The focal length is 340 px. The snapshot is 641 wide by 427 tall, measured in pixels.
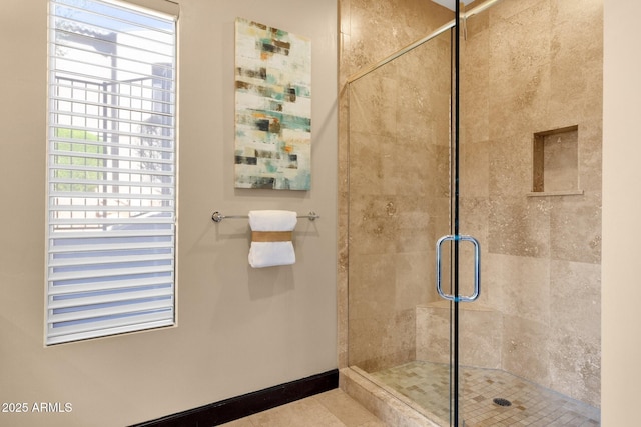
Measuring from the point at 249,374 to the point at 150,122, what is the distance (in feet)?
4.57

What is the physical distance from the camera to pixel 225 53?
1.76 metres

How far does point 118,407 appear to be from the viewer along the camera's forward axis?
153 centimetres

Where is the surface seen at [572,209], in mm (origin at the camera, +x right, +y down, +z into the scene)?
(1470, -23, 1987)

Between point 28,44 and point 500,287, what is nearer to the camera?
point 28,44

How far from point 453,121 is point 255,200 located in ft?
3.49

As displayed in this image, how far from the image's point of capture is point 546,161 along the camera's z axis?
2197 mm

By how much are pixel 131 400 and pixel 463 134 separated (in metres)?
2.41

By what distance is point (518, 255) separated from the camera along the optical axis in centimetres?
228

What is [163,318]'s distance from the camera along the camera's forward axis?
164 centimetres

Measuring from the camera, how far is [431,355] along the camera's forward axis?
1827 millimetres

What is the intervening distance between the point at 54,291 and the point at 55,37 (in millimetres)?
1060

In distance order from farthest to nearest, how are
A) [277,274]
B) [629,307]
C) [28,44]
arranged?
[277,274]
[28,44]
[629,307]

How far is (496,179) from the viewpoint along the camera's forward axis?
2406 mm

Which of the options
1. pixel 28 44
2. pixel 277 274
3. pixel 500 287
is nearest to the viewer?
pixel 28 44

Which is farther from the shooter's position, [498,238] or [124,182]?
[498,238]

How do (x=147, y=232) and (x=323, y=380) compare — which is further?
(x=323, y=380)

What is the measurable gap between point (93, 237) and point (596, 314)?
101 inches

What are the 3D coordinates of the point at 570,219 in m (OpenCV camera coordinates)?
(1.46, 0.04, 2.00)

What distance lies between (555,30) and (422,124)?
1.09 metres

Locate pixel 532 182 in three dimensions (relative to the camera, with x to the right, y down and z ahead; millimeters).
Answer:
(1377, -202, 2215)

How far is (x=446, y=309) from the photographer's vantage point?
1.65 m

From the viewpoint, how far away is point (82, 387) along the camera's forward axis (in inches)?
57.7
